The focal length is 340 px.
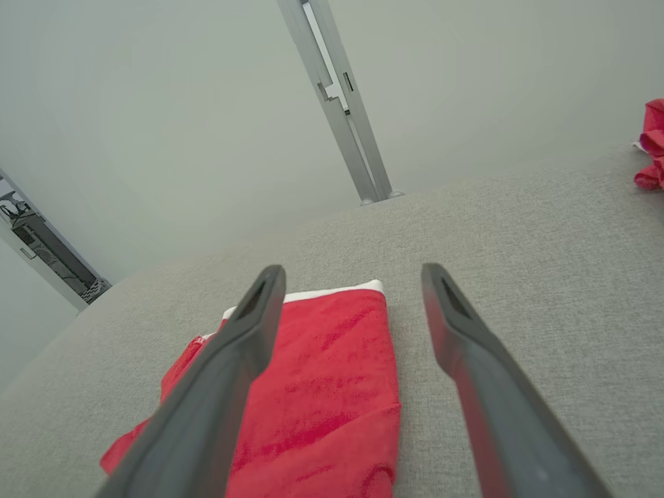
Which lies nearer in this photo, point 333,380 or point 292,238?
point 333,380

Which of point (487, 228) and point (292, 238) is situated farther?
point (292, 238)

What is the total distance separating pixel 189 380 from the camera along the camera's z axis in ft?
0.23

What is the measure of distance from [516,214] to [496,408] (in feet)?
0.93

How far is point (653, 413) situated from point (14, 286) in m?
1.15

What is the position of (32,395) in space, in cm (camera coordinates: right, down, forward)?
(-37.0, 18.1, 41.6)

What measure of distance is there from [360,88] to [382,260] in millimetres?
452

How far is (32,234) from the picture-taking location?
1049 millimetres

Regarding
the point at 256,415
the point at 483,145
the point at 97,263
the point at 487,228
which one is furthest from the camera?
the point at 97,263

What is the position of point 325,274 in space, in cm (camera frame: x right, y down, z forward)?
(-0.6, 2.6, 34.6)

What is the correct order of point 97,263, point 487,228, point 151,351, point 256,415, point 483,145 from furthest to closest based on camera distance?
point 97,263, point 483,145, point 151,351, point 487,228, point 256,415

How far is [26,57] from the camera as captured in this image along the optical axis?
759 millimetres

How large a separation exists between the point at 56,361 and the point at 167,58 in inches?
23.29

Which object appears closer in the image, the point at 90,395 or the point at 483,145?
the point at 90,395

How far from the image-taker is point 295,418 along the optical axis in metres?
0.18

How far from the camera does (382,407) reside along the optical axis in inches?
7.34

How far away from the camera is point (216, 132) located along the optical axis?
77.1 cm

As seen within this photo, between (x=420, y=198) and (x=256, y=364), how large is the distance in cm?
37.1

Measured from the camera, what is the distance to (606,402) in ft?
0.54

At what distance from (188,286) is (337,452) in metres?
0.36

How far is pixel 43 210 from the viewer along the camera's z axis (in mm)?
1050

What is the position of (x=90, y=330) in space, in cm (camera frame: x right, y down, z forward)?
(-35.0, 11.8, 49.6)

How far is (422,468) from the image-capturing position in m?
0.18
